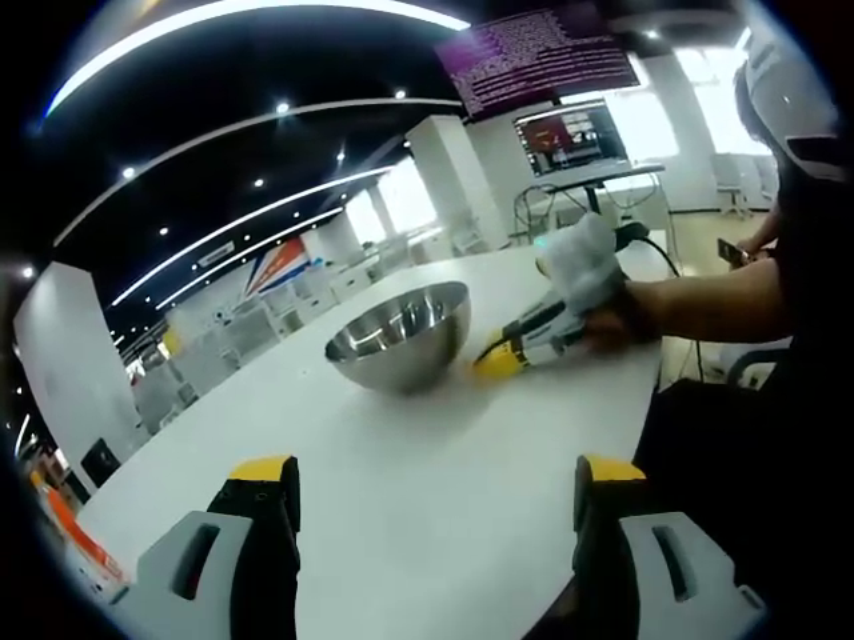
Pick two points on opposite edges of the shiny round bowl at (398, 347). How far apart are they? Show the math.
Actual size: about 15.8 cm
Edges: (344, 375), (471, 312)
Size in pixels = sqrt((471 - 344)^2 + (375 - 312)^2) = 142 px
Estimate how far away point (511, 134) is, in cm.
371.9
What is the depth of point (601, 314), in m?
0.232
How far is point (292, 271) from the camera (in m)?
5.814
